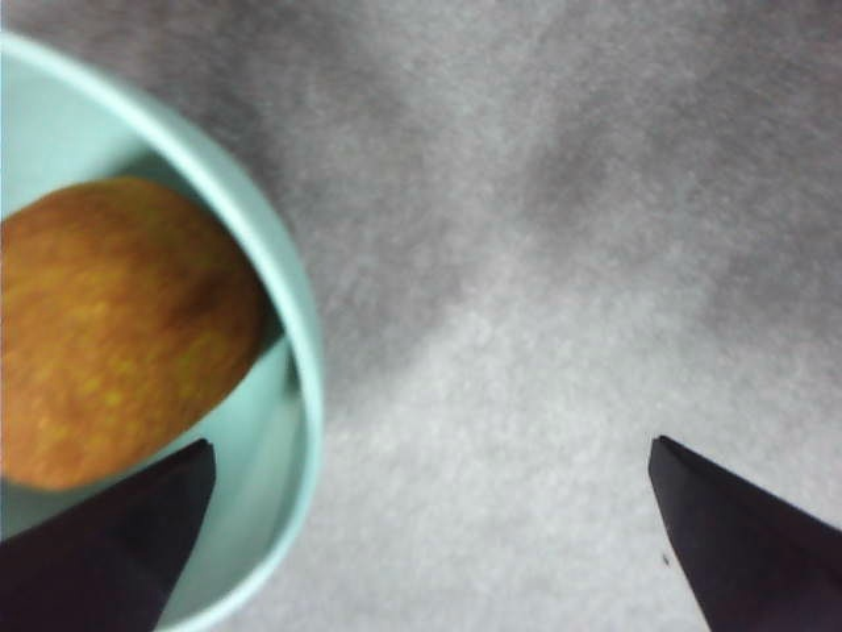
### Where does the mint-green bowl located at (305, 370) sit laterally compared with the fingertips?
Approximately 2.1 centimeters left.

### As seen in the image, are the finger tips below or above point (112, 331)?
The finger tips appear below point (112, 331) in the image.

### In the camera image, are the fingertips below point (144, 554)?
No.

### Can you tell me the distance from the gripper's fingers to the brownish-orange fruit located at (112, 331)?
6.6 centimeters from the fingertips.

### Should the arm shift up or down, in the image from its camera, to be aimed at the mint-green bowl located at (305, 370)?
Move the hand up.

